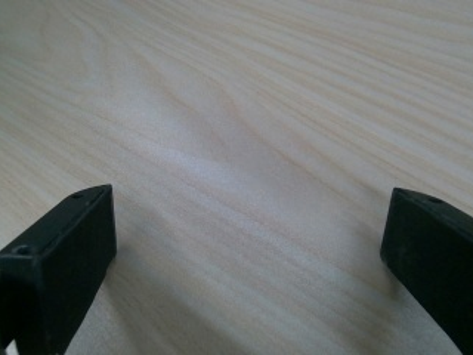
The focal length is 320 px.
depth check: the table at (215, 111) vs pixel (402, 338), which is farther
the table at (215, 111)
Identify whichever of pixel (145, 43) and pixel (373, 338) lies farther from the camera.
pixel (145, 43)
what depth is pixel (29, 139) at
0.120m
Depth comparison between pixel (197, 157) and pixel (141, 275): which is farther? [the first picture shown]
pixel (197, 157)
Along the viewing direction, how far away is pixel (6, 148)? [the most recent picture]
0.117m
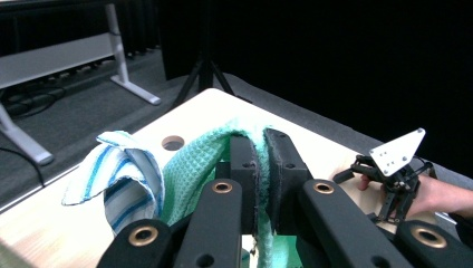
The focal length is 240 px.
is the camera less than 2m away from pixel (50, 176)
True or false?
true
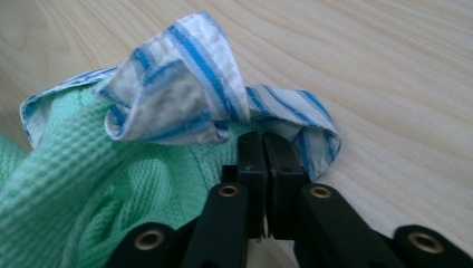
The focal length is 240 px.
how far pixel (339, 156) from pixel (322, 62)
0.059m
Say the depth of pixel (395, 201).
0.103m
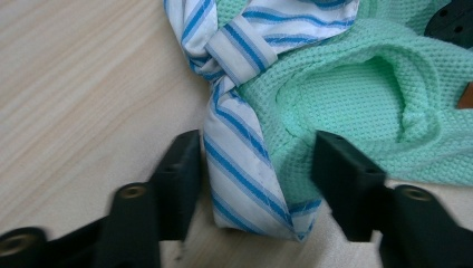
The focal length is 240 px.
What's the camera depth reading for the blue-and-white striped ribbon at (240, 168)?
0.083m
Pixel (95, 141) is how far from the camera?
0.113m
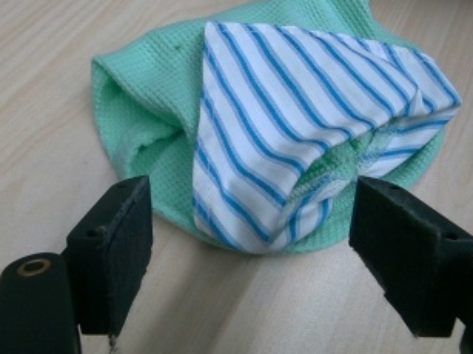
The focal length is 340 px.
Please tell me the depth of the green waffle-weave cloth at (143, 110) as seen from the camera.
0.153m
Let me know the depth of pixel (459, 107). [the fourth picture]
0.116m
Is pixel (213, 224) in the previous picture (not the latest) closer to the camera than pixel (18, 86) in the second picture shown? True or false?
true
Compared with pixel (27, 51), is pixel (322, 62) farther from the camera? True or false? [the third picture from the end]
false
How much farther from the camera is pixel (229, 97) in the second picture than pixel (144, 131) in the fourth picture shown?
0.569m
